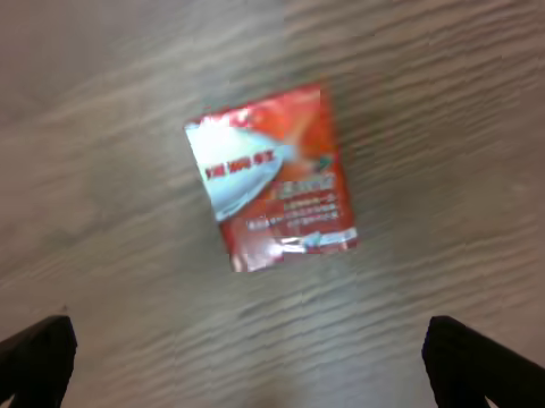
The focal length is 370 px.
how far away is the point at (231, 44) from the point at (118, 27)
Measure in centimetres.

6.0 cm

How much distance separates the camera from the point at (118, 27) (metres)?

0.187 m or so.

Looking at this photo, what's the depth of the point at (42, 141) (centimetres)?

The camera is 20.6 cm from the point at (42, 141).

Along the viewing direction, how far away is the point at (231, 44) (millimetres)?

Its depth is about 191 mm.

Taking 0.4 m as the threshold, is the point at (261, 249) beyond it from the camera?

No.

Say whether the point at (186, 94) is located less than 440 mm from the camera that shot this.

Yes.

